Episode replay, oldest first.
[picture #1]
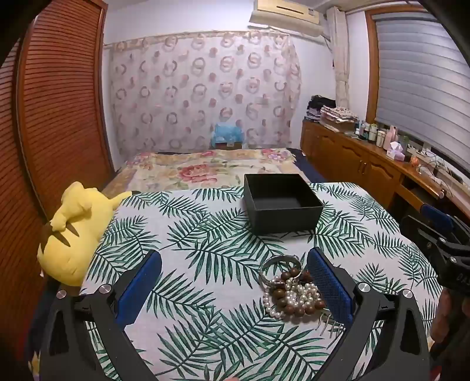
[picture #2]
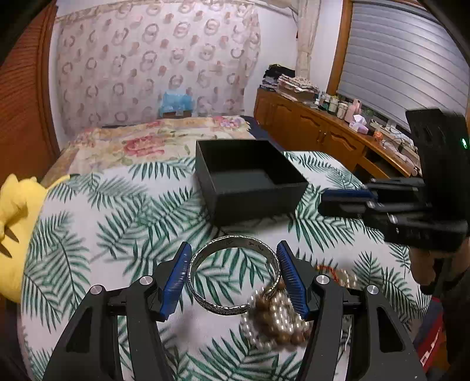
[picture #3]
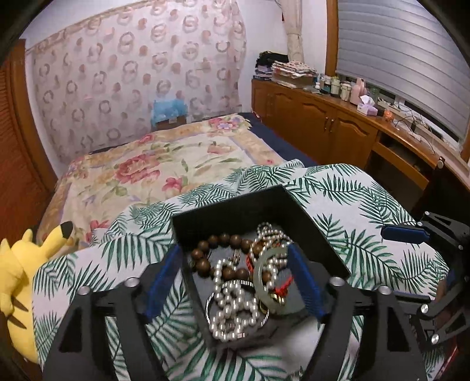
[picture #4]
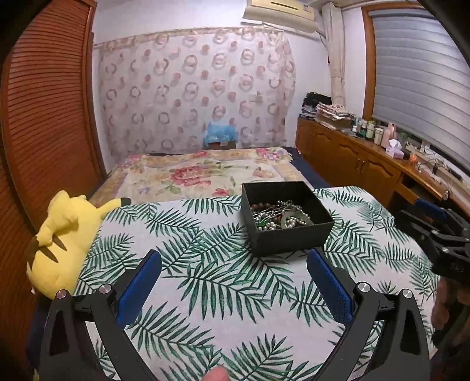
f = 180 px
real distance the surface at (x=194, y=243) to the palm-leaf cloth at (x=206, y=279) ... 0.07 m.
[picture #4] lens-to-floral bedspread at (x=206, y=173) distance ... 1.15 m.
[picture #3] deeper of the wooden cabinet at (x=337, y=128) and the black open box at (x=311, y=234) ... The wooden cabinet.
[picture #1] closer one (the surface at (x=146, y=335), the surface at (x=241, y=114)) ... The surface at (x=146, y=335).
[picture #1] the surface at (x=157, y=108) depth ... 1.76 m.
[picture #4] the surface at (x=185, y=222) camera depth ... 0.33 m.
